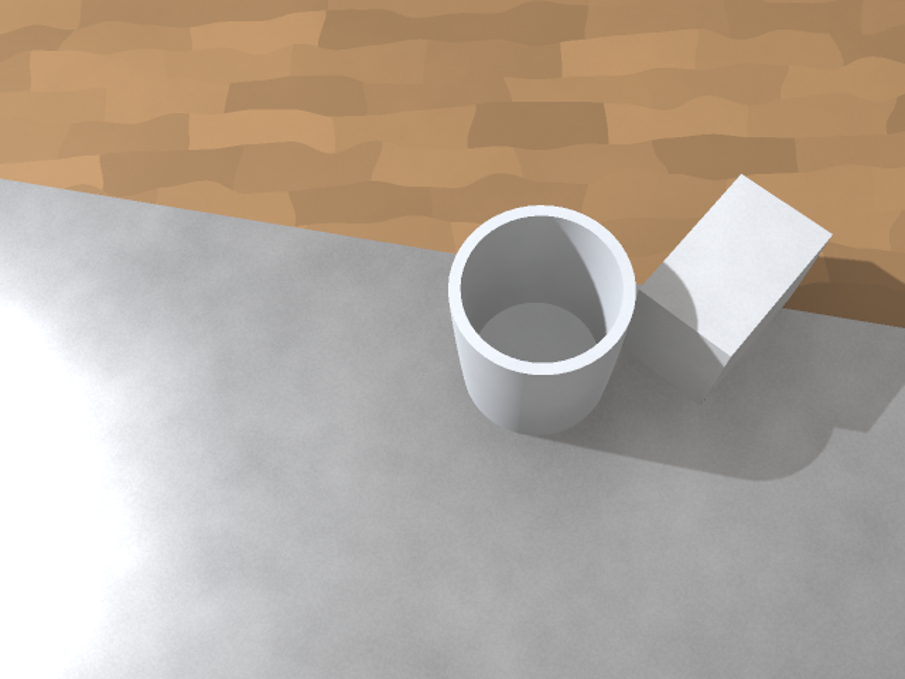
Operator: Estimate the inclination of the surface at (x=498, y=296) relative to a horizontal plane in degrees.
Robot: around 88 degrees
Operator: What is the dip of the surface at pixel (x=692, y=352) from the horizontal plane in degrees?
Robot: around 90 degrees
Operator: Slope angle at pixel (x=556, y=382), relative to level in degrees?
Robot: around 90 degrees
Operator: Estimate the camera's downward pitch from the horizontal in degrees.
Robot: around 68 degrees
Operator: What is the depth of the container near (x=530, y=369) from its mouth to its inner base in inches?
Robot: around 2 inches
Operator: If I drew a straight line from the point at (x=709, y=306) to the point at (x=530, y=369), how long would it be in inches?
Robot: around 2 inches
